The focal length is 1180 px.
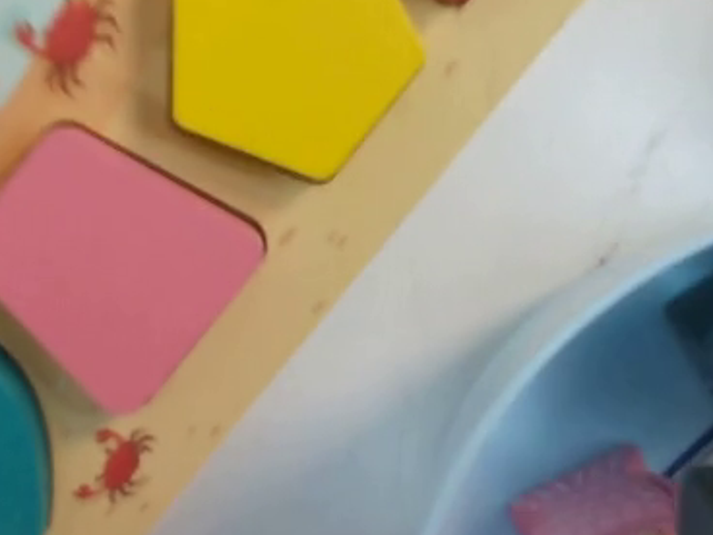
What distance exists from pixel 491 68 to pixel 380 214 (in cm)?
2.7

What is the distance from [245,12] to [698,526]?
0.093 m

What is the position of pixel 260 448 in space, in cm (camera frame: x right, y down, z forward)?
(-1.5, 2.8, 18.4)

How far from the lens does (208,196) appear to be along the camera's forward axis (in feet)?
0.562

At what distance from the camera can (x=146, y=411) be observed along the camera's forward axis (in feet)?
0.588

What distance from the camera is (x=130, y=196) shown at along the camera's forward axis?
0.165 m

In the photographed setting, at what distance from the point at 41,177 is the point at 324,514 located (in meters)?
0.069

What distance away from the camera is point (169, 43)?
167mm

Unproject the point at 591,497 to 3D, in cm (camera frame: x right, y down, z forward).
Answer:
(3.6, 3.5, 18.0)

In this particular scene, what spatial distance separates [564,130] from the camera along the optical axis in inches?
7.00

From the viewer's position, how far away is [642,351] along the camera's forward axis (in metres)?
0.184

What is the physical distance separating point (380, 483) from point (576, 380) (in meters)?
0.035

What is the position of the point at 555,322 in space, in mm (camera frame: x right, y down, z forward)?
(30, 8, 178)

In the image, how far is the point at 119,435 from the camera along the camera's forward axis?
17.9 centimetres

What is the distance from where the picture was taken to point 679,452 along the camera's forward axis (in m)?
0.188

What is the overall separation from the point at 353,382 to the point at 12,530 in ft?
0.180

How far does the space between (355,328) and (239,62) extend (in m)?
0.045

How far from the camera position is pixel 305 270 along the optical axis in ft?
0.582
